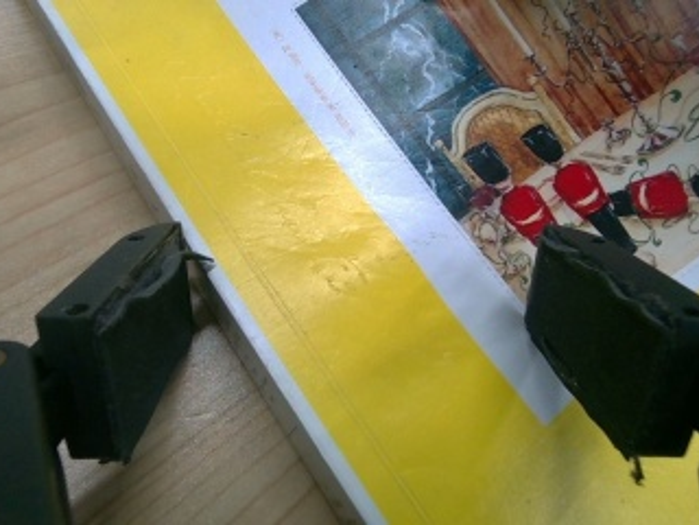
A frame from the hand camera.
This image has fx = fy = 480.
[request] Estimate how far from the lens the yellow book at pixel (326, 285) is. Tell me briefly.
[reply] Depth: 3.7 in.
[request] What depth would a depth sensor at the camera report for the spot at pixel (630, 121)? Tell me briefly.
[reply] Around 5.2 in.
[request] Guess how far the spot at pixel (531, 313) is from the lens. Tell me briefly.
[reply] 3.9 in, roughly.
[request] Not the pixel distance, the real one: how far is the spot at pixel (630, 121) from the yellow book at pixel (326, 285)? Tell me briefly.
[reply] approx 3.9 in
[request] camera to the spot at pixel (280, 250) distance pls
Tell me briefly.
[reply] Looks like 4.0 in.
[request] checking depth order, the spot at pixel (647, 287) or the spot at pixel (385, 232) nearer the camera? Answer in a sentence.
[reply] That's the spot at pixel (647, 287).
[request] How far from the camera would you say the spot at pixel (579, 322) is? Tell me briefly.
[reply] Around 3.3 in.
